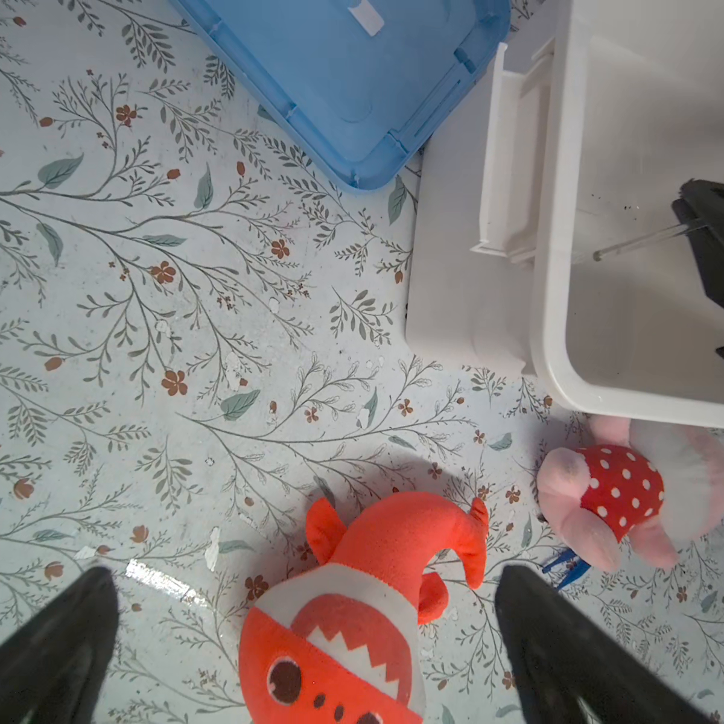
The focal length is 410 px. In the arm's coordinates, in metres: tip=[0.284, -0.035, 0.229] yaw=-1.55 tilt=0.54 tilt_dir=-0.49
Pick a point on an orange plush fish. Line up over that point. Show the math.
Orange plush fish: at (329, 659)
Where the gripper would land: (224, 431)
Offset right in the image: about 0.056 m
Offset up in the image: about -0.121 m
Image right, in the arm's axes = (cos(yaw), sin(yaw)) = (cos(-1.55), sin(-1.55)) = (0.021, -1.000)
Image up, in the arm's axes = (-sin(yaw), cos(yaw)) = (1.000, 0.021)
Move = offset right * image right + offset up * image up = 0.056 * (0.021, -1.000) + (-0.121) * (1.000, 0.021) = (-0.120, -0.059) m
Goal = tip + move = (0.284, -0.035) + (-0.120, -0.059) = (0.164, -0.094) m
Length of the move = sqrt((-0.120)^2 + (-0.059)^2) = 0.134 m
Lined up before the move (within 0.02 m)? 0.134 >= 0.02, so no
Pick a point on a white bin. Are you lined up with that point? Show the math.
White bin: at (630, 96)
Where the gripper would land: (224, 431)
Offset right in the image: about 0.289 m
Offset up in the image: about 0.233 m
Image right, in the arm's axes = (cos(yaw), sin(yaw)) = (cos(-1.55), sin(-1.55)) = (0.021, -1.000)
Image up, in the arm's axes = (-sin(yaw), cos(yaw)) = (1.000, 0.021)
Move = offset right * image right + offset up * image up = 0.289 * (0.021, -1.000) + 0.233 * (1.000, 0.021) = (0.239, -0.284) m
Goal = tip + move = (0.284, -0.035) + (0.239, -0.284) = (0.523, -0.319) m
Length of the move = sqrt(0.239^2 + (-0.284)^2) = 0.371 m
Lined up (within 0.02 m)? 0.371 >= 0.02, so no
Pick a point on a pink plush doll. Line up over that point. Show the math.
Pink plush doll: at (646, 486)
Where the gripper would land: (224, 431)
Offset right in the image: about 0.363 m
Offset up in the image: about -0.055 m
Image right, in the arm's axes = (cos(yaw), sin(yaw)) = (cos(-1.55), sin(-1.55)) = (0.021, -1.000)
Image up, in the arm's axes = (-sin(yaw), cos(yaw)) = (1.000, 0.021)
Move = offset right * image right + offset up * image up = 0.363 * (0.021, -1.000) + (-0.055) * (1.000, 0.021) = (-0.047, -0.364) m
Goal = tip + move = (0.284, -0.035) + (-0.047, -0.364) = (0.237, -0.399) m
Length of the move = sqrt((-0.047)^2 + (-0.364)^2) = 0.367 m
Lined up before the move (within 0.02 m)? 0.367 >= 0.02, so no
